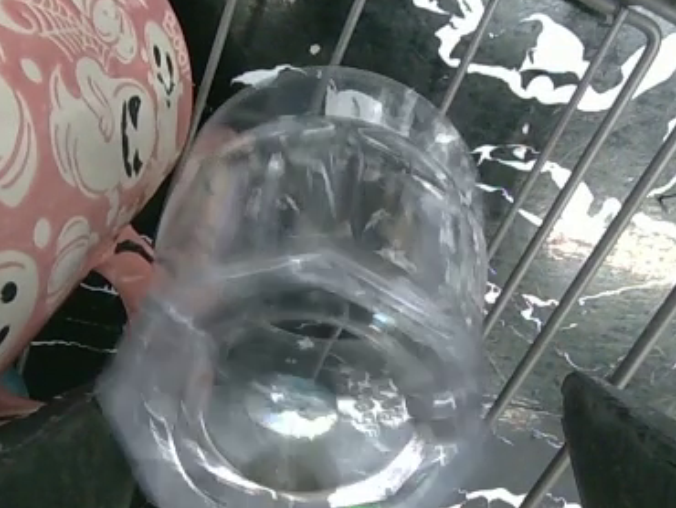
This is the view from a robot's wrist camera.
Depth reading at pixel <395, 35>, in millimeters? Answer: 205
How far is pixel <490, 214> from where the picture was taken, in millimeters? Answer: 223
What's the z-distance of pixel <108, 346> from the camera, in millimeters? Answer: 258
How far is pixel <307, 404> from me, looking through this camera, in millimeters? Answer: 118
delta depth pixel <653, 64> vs pixel <280, 423>, in millimeters? Answer: 81
i need the depth for pixel <373, 22>
In millimeters, please. Answer: 204
